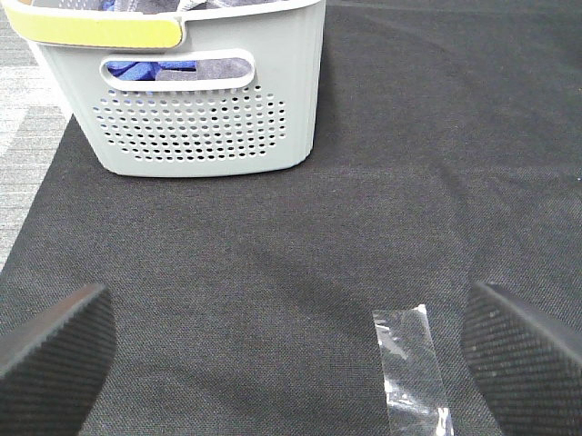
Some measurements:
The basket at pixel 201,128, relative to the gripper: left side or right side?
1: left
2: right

1

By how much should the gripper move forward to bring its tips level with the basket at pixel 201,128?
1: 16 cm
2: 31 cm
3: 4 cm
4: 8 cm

2

